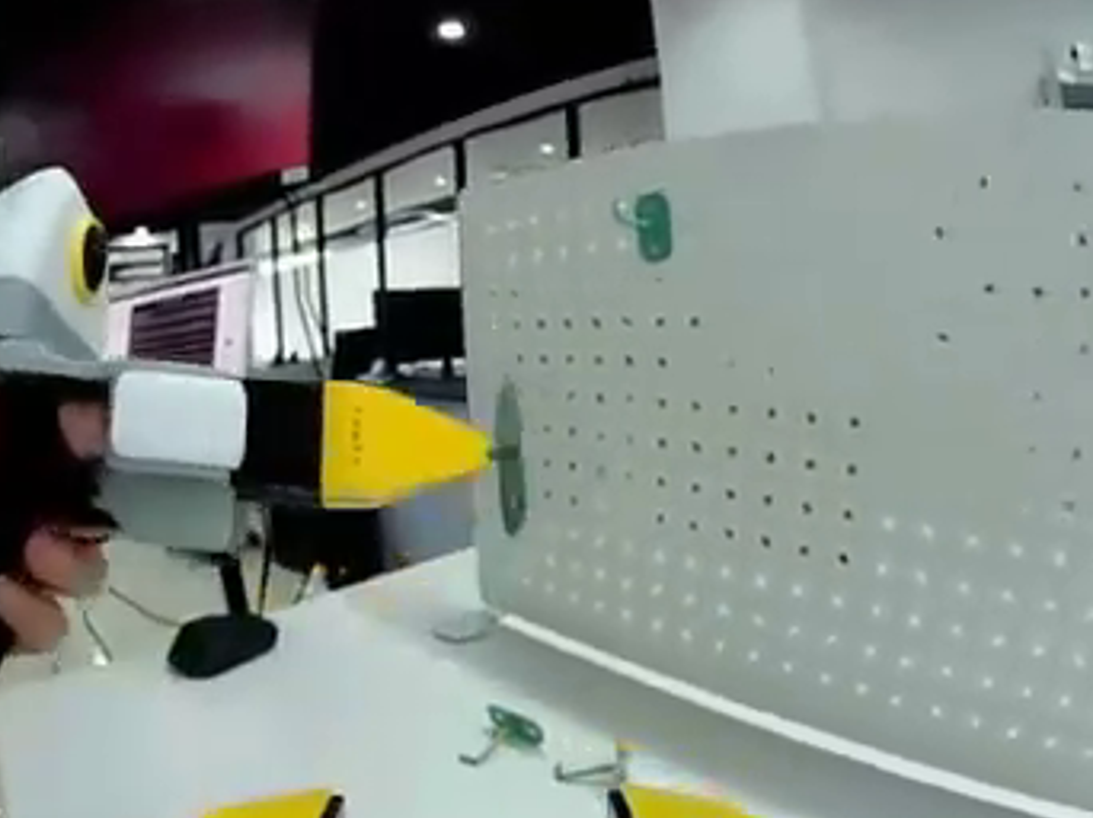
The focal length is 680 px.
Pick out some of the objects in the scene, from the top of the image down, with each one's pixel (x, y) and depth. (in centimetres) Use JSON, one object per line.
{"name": "green hook", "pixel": [650, 215], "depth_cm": 39.3}
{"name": "black monitor", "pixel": [420, 324], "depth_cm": 298.5}
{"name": "black monitor", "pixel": [356, 353], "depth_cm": 298.1}
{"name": "green hook", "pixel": [506, 730], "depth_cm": 41.5}

